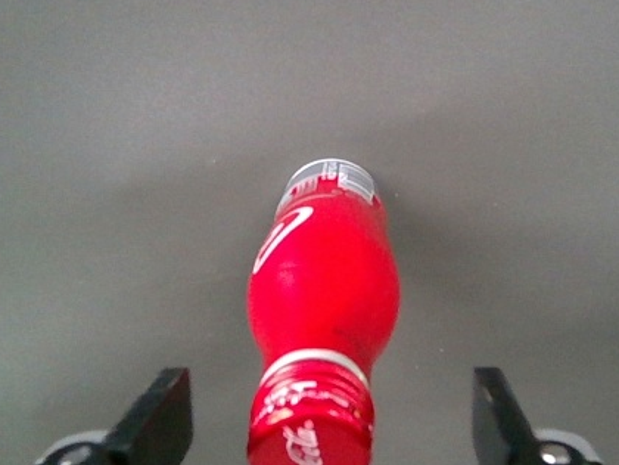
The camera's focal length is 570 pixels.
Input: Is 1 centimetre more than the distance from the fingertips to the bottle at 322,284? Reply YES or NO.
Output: NO.
